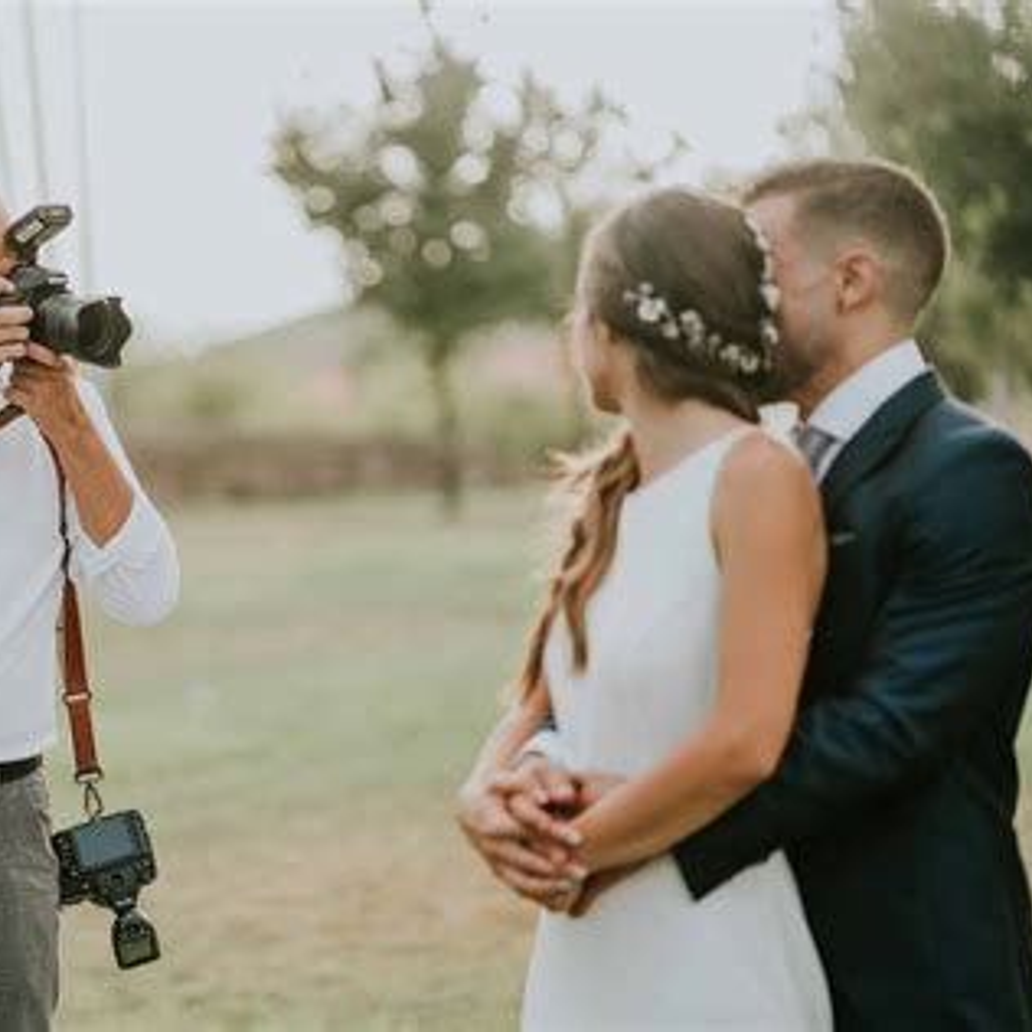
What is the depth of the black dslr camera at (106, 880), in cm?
349.8
